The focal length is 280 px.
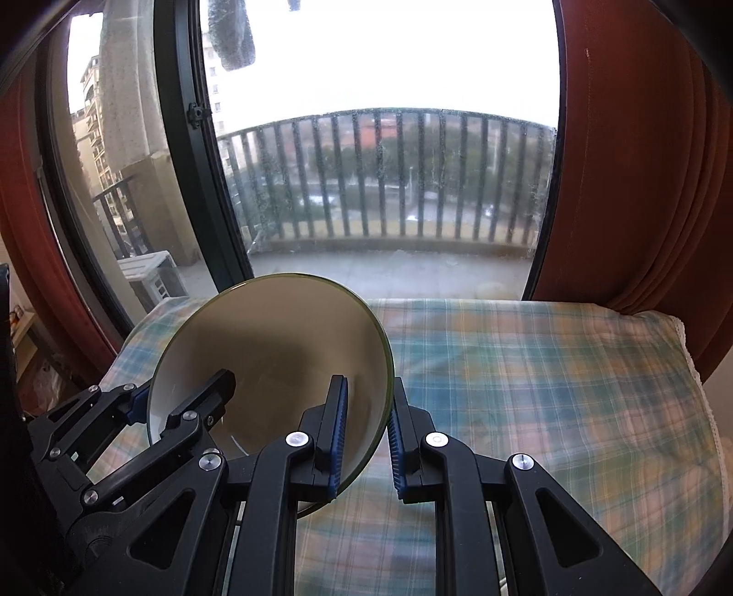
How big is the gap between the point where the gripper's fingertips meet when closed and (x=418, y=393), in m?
0.22

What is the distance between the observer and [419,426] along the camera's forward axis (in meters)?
0.09

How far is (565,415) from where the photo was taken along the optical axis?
27.2 cm

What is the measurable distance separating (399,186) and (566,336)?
39.9cm

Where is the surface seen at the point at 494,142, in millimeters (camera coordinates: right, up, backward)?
(231, 306, -396)

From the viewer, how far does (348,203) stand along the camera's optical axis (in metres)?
0.54

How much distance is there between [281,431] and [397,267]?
51.9 centimetres

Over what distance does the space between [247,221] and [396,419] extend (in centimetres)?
63.5

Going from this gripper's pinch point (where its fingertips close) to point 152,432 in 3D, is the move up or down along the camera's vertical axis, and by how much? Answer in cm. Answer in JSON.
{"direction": "down", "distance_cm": 2.0}

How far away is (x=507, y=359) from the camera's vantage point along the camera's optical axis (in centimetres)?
35.0

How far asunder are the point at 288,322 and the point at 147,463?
106 millimetres

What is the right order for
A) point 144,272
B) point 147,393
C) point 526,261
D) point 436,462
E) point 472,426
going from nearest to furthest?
point 436,462
point 147,393
point 472,426
point 526,261
point 144,272

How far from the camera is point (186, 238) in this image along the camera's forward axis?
6.533 ft

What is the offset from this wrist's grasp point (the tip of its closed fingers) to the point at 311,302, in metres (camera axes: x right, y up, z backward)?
(-0.029, 0.043, -0.019)

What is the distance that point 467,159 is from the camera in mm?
433

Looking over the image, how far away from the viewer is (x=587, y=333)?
0.36 metres

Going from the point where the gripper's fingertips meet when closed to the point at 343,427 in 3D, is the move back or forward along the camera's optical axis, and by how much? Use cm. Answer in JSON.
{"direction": "back", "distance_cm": 3.4}

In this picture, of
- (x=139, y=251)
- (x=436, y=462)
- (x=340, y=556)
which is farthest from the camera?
(x=139, y=251)

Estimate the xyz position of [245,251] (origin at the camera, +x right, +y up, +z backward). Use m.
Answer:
(-0.300, 0.160, -0.659)

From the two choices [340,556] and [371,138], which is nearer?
[340,556]

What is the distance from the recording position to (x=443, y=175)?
0.47 metres

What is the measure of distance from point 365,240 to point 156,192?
7.299ft

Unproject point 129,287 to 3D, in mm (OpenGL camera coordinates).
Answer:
(-1121, 129, -1002)

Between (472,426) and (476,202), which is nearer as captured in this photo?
(472,426)

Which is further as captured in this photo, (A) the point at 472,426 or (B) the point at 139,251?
(B) the point at 139,251

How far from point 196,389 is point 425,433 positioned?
0.12m

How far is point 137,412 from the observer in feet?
0.34
